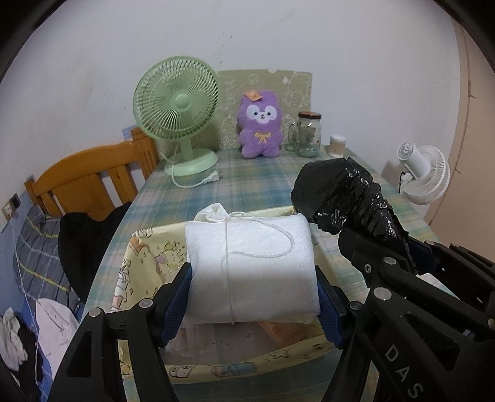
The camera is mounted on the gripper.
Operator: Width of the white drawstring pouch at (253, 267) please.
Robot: about 7.0 cm
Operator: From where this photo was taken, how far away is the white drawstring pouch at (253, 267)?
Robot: about 9.7 cm
